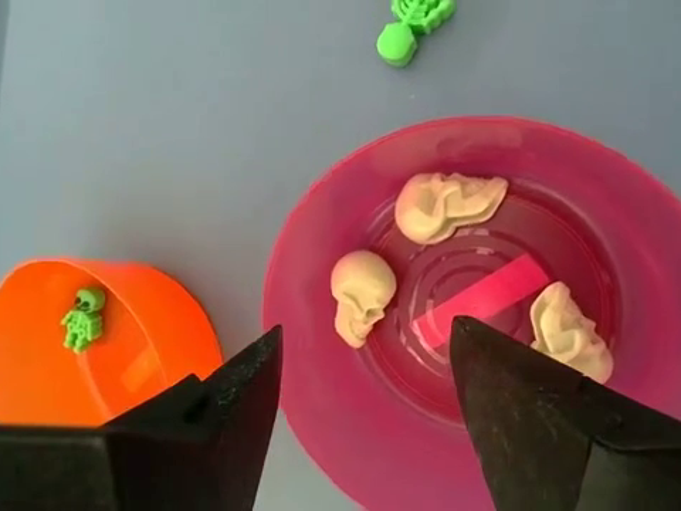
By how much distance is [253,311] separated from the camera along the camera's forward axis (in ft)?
0.653

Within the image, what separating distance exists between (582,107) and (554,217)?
0.034 meters

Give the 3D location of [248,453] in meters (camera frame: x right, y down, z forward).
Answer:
(-0.015, 0.033, 0.074)

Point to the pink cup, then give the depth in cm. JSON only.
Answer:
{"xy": [650, 256], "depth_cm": 12.3}

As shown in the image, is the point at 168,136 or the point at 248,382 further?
the point at 168,136

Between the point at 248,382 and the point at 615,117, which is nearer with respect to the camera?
the point at 248,382

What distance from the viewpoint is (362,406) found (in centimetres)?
16.4

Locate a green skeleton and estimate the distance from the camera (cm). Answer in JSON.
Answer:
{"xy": [82, 318], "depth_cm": 22.1}

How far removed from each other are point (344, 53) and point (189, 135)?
77 mm

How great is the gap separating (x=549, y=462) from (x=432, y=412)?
0.350 ft

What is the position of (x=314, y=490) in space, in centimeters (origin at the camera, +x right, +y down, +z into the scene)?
(-1.2, 10.4, 20.1)

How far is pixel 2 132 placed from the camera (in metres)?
0.243

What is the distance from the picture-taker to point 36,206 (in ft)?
0.794

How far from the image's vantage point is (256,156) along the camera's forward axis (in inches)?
7.35

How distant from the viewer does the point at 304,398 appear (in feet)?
0.497

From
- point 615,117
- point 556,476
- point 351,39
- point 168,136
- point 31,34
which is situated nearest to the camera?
point 556,476

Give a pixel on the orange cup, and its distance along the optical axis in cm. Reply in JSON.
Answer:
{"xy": [24, 354], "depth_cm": 21.6}

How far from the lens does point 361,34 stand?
16.4 centimetres

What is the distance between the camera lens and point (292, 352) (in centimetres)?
15.3
